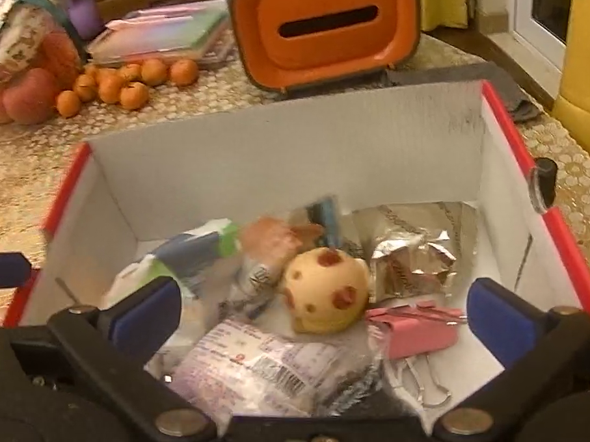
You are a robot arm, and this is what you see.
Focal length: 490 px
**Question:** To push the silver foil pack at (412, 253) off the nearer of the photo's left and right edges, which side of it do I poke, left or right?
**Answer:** left

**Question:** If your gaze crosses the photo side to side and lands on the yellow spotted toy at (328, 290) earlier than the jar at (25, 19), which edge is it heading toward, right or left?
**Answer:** left

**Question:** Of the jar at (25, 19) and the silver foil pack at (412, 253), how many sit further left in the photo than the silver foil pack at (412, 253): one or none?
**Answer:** one

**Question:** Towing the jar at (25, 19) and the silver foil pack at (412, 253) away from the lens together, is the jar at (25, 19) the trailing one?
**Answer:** no

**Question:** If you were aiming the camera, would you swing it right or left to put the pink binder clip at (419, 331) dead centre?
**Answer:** right

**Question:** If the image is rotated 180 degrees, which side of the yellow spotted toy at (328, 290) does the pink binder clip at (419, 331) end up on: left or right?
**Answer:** left

